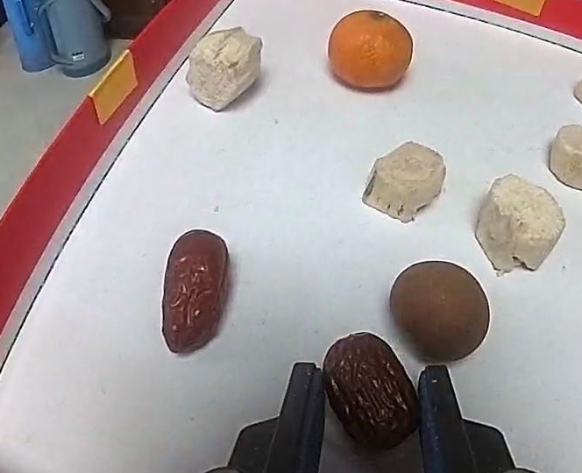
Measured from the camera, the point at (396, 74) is 0.190 m away.
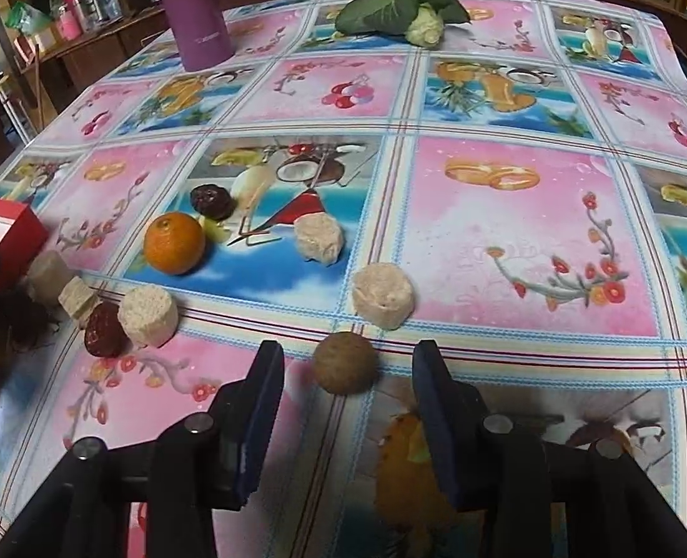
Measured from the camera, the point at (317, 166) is 0.218 m away.
